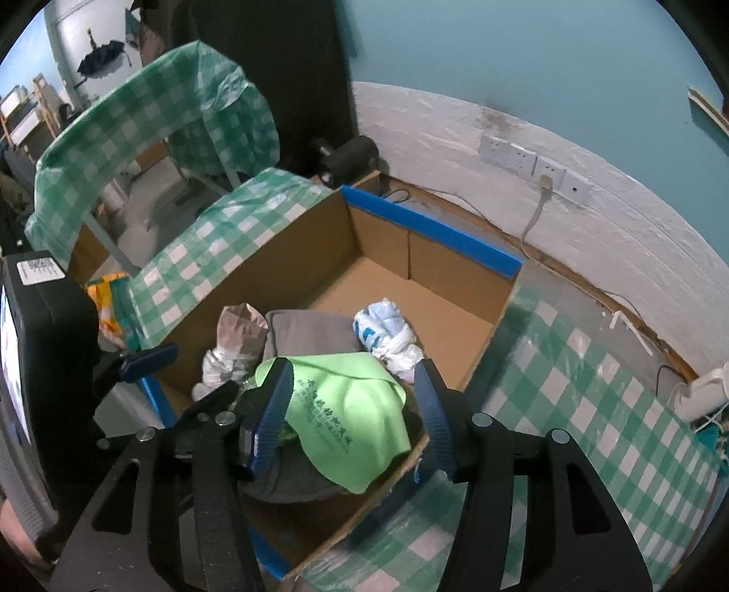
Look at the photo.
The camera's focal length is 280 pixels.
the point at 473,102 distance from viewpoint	58.7 centimetres.
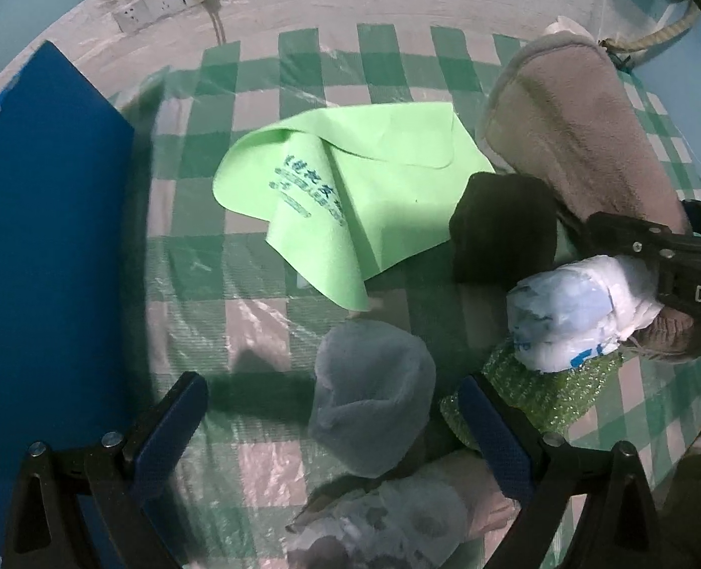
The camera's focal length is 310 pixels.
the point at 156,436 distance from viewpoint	6.5 centimetres.
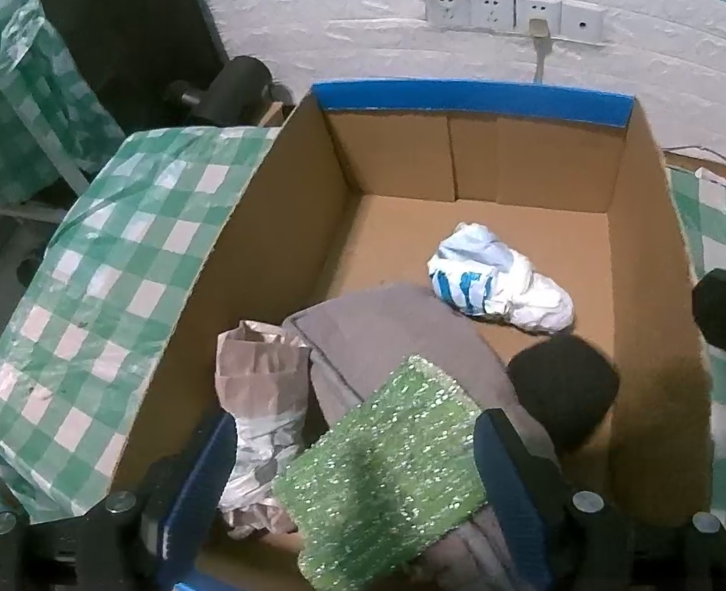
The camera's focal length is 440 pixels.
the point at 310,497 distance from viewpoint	18.7 centimetres.
